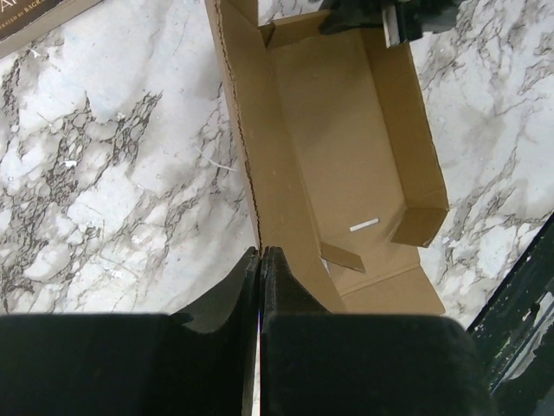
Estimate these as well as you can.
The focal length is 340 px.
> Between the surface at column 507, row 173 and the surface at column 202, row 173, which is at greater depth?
The surface at column 507, row 173
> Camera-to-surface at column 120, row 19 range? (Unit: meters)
0.267 m
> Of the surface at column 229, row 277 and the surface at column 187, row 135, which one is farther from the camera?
The surface at column 187, row 135
